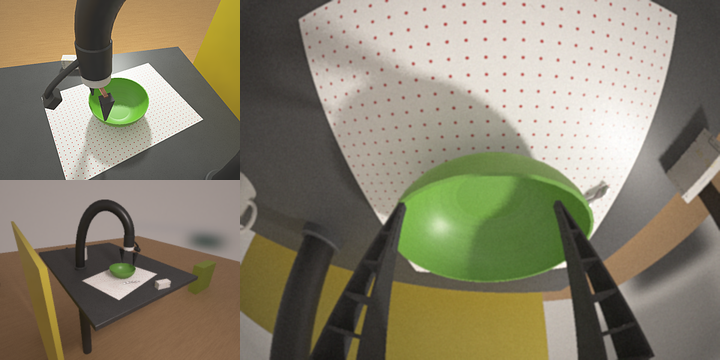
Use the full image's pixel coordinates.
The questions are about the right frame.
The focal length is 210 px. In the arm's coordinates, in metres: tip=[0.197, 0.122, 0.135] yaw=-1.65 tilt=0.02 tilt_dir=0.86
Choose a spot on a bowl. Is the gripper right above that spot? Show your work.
Bowl: pixel (489, 218)
Where the gripper would land: (480, 157)
Gap right in the image ≈ 0.010 m
Gap up in the image ≈ -0.103 m
Image right, in the arm's axes = (cos(yaw), sin(yaw)) = (cos(-1.65), sin(-1.65)) = (-0.079, -0.997)
Image up, in the arm's axes = (-sin(yaw), cos(yaw)) = (0.997, -0.079)
Move = gap right · image right + gap up · image up = 0.010 · (-0.079, -0.997) + (-0.103) · (0.997, -0.079) = (-0.103, -0.002) m
New position = tip + move = (0.197, 0.122) + (-0.103, -0.002) = (0.094, 0.120) m
Distance to move = √((-0.103)² + (-0.002)²) = 0.103 m
Lined up (within 0.02 m)? 0.103 ≥ 0.02, so no
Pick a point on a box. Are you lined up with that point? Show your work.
Box: pixel (695, 166)
Where the gripper would land: (480, 157)
Gap right in the image ≈ 0.263 m
Gap up in the image ≈ 0.001 m
Image right, in the arm's axes = (cos(yaw), sin(yaw)) = (cos(-1.65), sin(-1.65)) = (-0.079, -0.997)
Image up, in the arm's axes = (-sin(yaw), cos(yaw)) = (0.997, -0.079)
Move = gap right · image right + gap up · image up = 0.263 · (-0.079, -0.997) + 0.001 · (0.997, -0.079) = (-0.020, -0.262) m
New position = tip + move = (0.197, 0.122) + (-0.020, -0.262) = (0.177, -0.140) m
Distance to move = √((-0.020)² + (-0.262)²) = 0.263 m
Lined up (within 0.02 m)? 0.263 ≥ 0.02, so no
